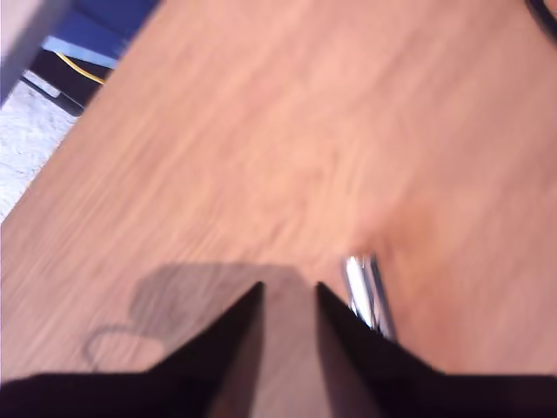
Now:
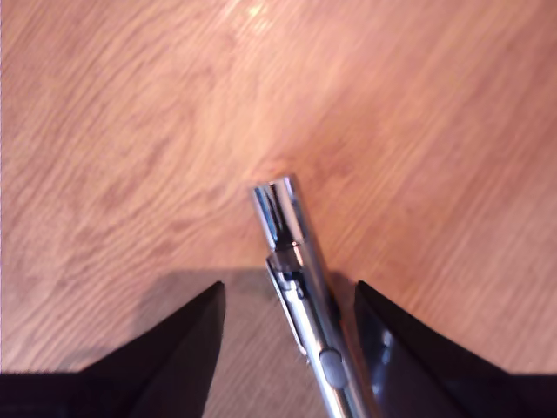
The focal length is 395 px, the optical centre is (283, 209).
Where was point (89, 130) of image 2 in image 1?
[233, 213]
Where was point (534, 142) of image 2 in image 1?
[540, 234]
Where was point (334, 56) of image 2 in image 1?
[406, 169]
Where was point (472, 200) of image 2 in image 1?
[494, 272]
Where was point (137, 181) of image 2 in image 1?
[262, 249]
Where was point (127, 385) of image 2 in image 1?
on the gripper
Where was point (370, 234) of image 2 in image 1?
[421, 292]
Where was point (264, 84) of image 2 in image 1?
[356, 187]
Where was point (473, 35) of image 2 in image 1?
[503, 159]
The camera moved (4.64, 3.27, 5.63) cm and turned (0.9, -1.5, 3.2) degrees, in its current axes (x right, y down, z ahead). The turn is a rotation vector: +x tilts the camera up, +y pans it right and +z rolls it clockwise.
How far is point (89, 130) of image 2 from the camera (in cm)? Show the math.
In image 1: (233, 213)
Lens distortion: small
Corrected for the turn = (233, 213) rotated by (-0.9, 1.5, -3.2) degrees = (244, 222)
Shift in x = 244 - 89 = 155 px
Pixels from centre = 244 - 283 = -39 px
Depth = (focal length * move right - pixels from centre * move ahead) / shift = (395 * 4.64 - (-39) * 5.63) / 155 = (1832.8 - (-219.57)) / 155 = 2052.37 / 155 = 13.2 cm
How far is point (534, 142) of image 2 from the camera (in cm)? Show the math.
In image 1: (540, 234)
Lens distortion: small
Corrected for the turn = (540, 234) rotated by (-0.9, 1.5, -3.2) degrees = (556, 226)
Shift in y = 226 - 142 = 84 px
Pixels from centre = 226 - 209 = 17 px
Depth = (focal length * move down - pixels from centre * move ahead) / shift = (395 * 3.27 - 17 * 5.63) / 84 = (1291.65 - 95.71) / 84 = 1195.94 / 84 = 14.2 cm
